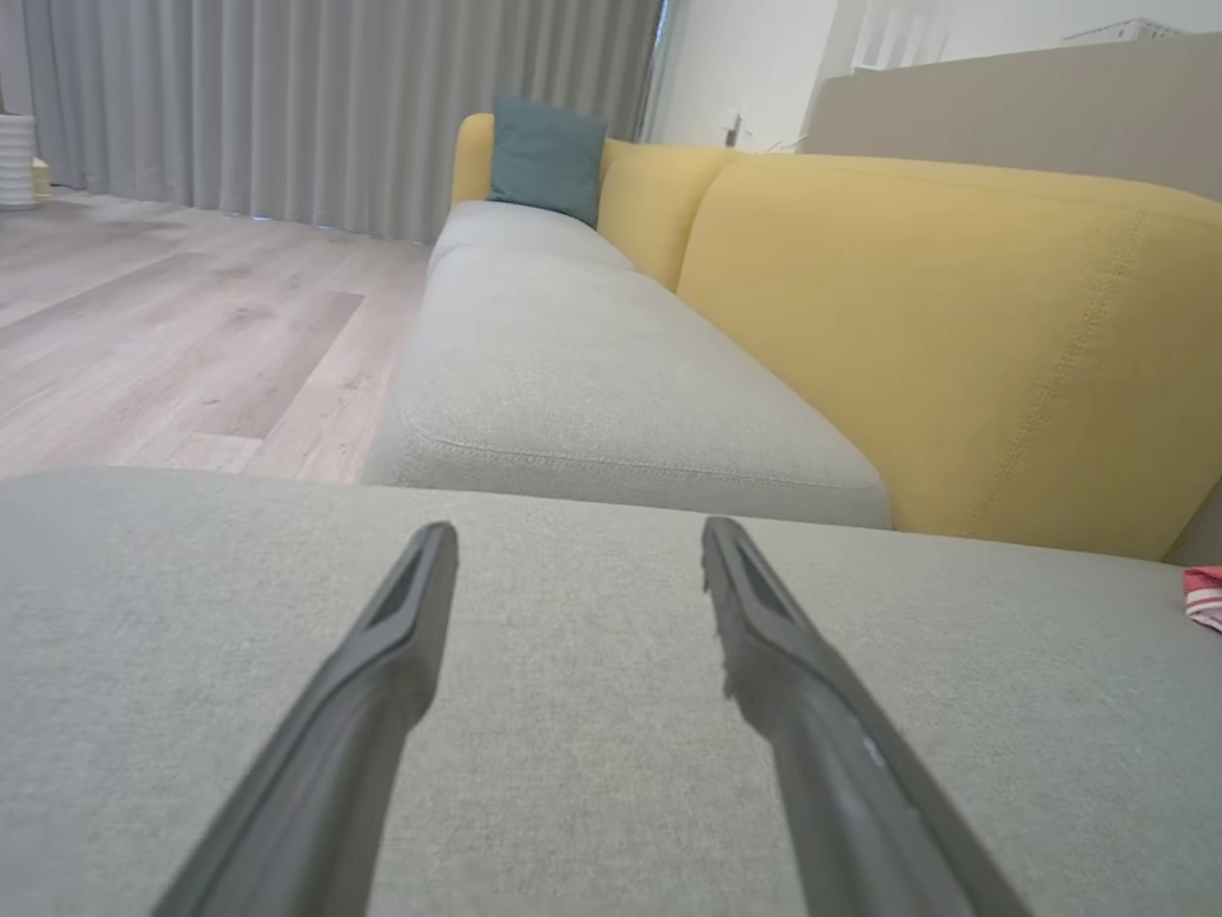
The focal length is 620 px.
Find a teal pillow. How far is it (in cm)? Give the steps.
Position in the image: (550, 138)
Edge pixels: (494, 146), (599, 173)
Apparent size = √((599 - 494)² + (173 - 146)²) = 108 px
Physical size ≈ 43.7 cm
Depth = focal length × physical size / apparent size = 620 × 43.7 / 108 = 250.9 cm
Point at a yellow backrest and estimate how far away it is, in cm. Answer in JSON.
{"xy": [1030, 322], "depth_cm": 59.3}
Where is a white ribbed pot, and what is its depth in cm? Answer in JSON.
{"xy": [0, 131], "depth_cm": 232.4}
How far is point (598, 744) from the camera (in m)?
0.247
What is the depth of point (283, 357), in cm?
158.4
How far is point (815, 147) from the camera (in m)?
1.609
